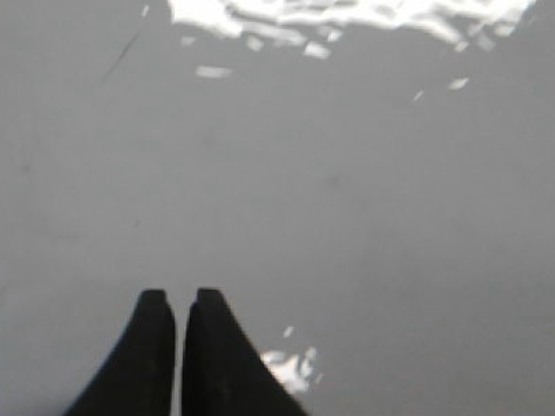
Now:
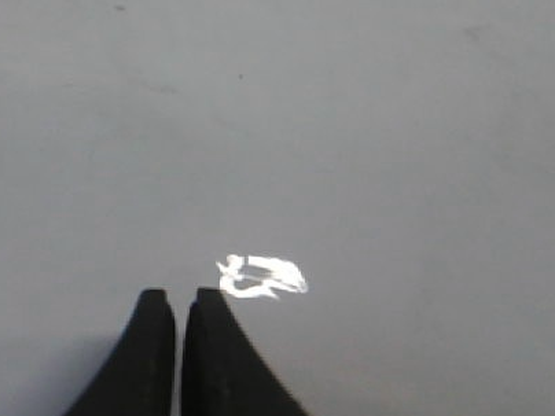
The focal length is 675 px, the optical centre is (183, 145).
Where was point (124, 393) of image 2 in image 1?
on the gripper
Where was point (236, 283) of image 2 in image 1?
out of view
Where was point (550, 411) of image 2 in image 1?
out of view
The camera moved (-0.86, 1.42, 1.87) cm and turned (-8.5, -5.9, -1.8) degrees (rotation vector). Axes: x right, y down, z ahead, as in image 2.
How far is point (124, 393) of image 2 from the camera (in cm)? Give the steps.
Match in image 1: it moves with the camera, so can't triangulate
Estimated depth ≈ 8.0 cm
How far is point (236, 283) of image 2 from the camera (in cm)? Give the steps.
Match in image 1: out of view, so can't triangulate
Estimated depth ≈ 15.2 cm
